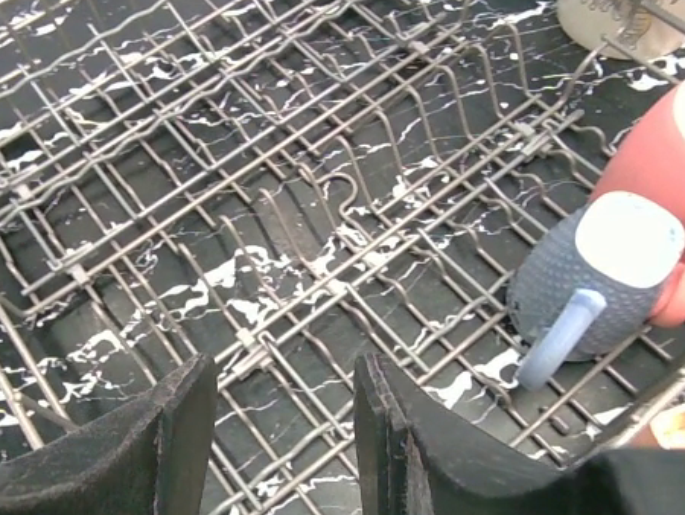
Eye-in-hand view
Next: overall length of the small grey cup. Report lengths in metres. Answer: 0.098 m
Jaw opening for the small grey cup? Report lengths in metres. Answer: 0.062 m
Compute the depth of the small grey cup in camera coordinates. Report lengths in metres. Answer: 0.263 m
